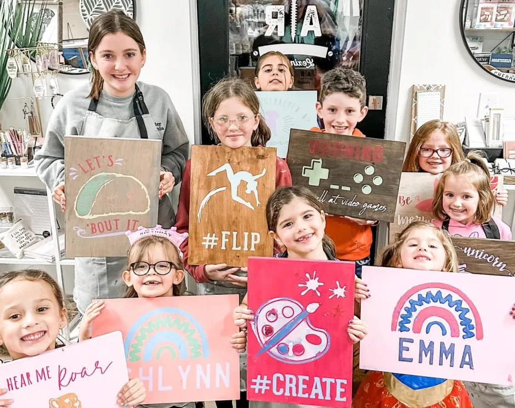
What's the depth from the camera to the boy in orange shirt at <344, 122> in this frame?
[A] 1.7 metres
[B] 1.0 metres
[A]

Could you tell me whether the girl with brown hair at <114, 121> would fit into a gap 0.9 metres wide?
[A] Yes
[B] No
[A]

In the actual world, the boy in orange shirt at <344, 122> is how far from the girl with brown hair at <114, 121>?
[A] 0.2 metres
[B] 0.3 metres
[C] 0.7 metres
[C]

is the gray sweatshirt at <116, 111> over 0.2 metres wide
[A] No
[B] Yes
[B]

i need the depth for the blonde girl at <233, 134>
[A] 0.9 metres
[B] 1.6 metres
[B]

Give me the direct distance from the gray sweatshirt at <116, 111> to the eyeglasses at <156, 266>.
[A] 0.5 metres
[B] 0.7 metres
[A]

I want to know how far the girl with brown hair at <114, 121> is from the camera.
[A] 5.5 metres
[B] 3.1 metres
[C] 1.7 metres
[C]

